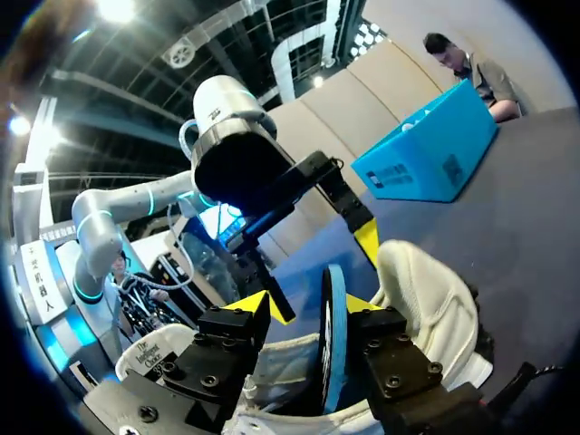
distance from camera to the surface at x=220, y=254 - 234.9 cm
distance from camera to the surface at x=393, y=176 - 38.1 cm
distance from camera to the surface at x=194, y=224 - 227.3 cm
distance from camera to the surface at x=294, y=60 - 420.8 cm
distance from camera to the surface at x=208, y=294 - 235.3 cm
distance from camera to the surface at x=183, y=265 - 234.3 cm
